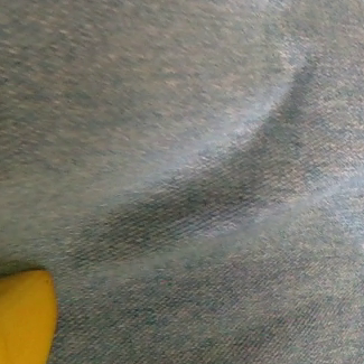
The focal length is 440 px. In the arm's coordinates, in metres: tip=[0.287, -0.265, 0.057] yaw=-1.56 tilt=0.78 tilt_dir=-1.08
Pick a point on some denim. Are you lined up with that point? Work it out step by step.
Denim: pixel (197, 83)
Going straight down, the gripper lands at: (174, 269)
Error right in the picture ≈ 0.002 m
Error up in the picture ≈ 0.044 m
Picture right, in the arm's axes = (cos(yaw), sin(yaw)) = (cos(-1.56), sin(-1.56)) = (0.011, -1.000)
Picture up, in the arm's axes = (-sin(yaw), cos(yaw)) = (1.000, 0.011)
Move = error right × picture right + error up × picture up = 0.002 × (0.011, -1.000) + 0.044 × (1.000, 0.011) = (0.044, -0.002) m
Target = tip + move = (0.287, -0.265) + (0.044, -0.002) = (0.331, -0.267) m
Distance to move = √(0.044² + (-0.002)²) = 0.044 m
Lined up (within 0.02 m)? 0.044 ≥ 0.02, so no
